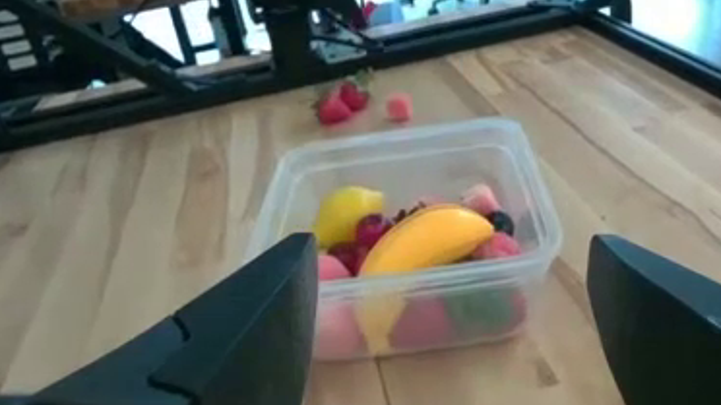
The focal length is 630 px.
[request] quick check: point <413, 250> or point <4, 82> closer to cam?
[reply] point <413, 250>
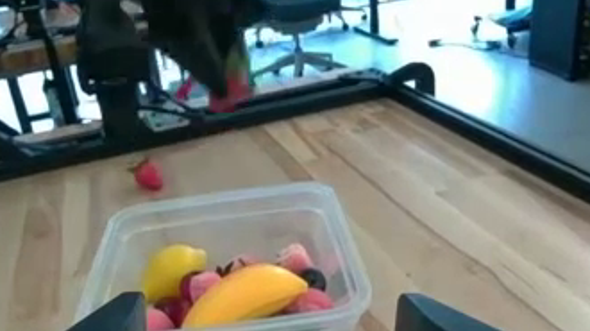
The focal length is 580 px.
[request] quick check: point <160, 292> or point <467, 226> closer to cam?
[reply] point <160, 292>
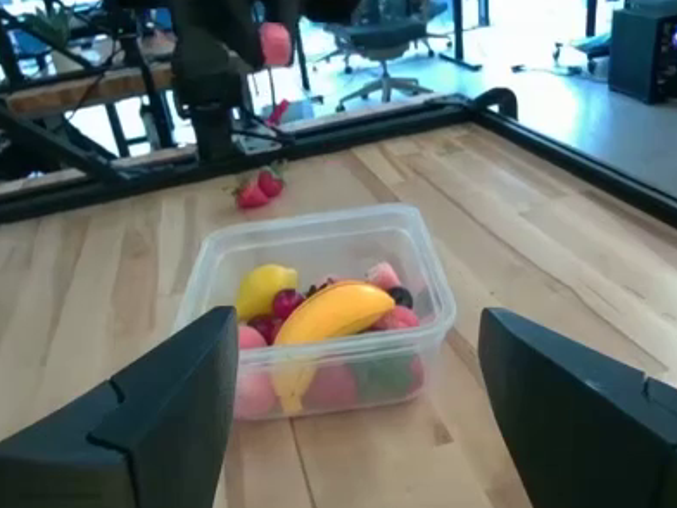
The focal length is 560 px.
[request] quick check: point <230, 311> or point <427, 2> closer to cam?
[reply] point <230, 311>
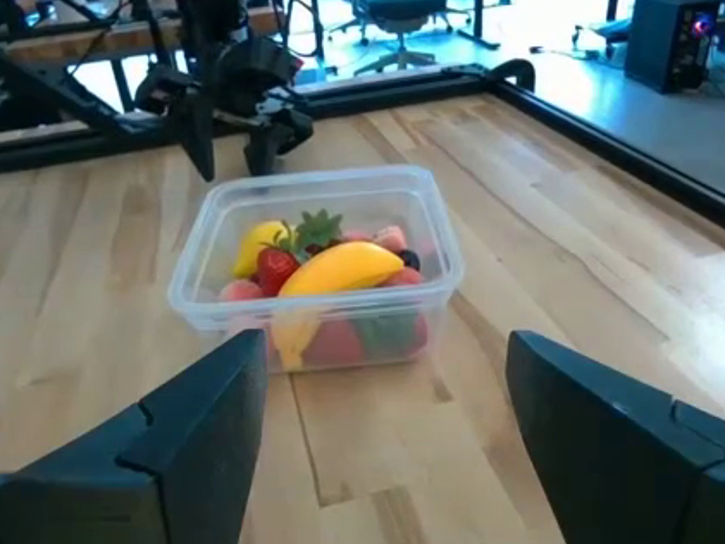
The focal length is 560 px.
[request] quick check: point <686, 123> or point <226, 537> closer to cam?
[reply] point <226, 537>
